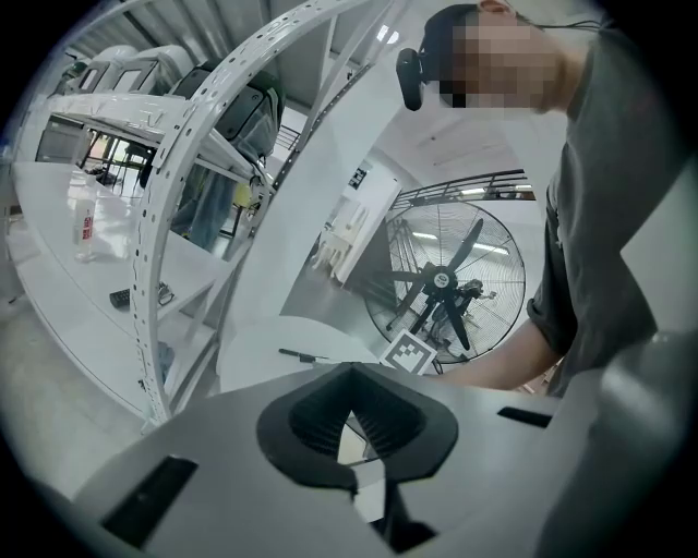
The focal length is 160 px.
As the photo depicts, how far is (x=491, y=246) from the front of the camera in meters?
0.591

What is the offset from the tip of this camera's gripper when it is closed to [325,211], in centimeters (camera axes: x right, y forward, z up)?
(-9.5, 50.7, 30.8)

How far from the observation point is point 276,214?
0.566m

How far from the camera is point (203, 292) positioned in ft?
1.538

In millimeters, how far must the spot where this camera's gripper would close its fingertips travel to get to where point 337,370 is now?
25

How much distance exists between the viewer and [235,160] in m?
0.277

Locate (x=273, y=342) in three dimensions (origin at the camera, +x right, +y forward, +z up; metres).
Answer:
(-0.186, 0.373, -0.167)

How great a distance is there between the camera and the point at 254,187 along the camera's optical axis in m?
0.359

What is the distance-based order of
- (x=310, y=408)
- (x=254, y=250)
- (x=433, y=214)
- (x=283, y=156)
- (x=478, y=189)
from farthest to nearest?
(x=283, y=156) > (x=478, y=189) > (x=433, y=214) > (x=254, y=250) > (x=310, y=408)

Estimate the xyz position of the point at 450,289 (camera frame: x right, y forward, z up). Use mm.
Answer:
(475, 681, -60)

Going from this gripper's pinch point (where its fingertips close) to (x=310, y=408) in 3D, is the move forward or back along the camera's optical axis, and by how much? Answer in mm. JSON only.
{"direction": "back", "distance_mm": 47}

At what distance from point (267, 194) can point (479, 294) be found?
2.960ft

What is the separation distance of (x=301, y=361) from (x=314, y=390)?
0.350m

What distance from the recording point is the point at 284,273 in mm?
650

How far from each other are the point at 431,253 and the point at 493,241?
0.297 m

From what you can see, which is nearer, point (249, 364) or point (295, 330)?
point (249, 364)

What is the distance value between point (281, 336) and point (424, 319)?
0.664m

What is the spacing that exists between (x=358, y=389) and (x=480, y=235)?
83.6 centimetres

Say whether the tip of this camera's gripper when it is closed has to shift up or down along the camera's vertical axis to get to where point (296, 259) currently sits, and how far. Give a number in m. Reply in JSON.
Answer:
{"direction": "up", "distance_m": 0.120}

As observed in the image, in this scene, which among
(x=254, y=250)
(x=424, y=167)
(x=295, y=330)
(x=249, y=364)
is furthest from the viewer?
(x=424, y=167)

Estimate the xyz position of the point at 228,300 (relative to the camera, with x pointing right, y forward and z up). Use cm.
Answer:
(-56.4, 67.3, -11.3)

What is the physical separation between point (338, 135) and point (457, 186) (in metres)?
4.415

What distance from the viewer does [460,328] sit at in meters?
0.642

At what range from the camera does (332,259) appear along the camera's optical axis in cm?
337.5

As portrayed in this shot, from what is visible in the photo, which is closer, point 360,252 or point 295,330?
point 295,330

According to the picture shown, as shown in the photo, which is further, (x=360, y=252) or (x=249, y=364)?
(x=360, y=252)

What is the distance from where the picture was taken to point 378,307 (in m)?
0.850
